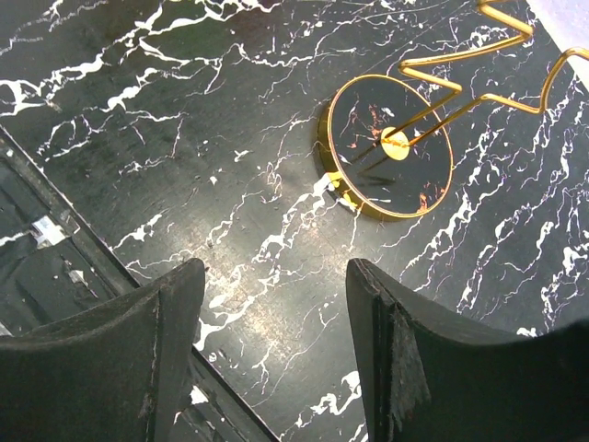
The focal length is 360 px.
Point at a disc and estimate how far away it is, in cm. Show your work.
Location: (391, 180)
Opposite edges: (334, 97), (439, 203)
Size in the image = √((439 − 334)² + (203 − 97)²) = 149 px
True size ≈ 15.2 cm
Distance from the camera = focal length × true size ÷ size in the image = 360 × 15.2 ÷ 149 = 36.7 cm
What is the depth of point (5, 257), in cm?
23.9
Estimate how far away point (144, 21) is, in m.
0.310
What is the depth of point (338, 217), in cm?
34.6
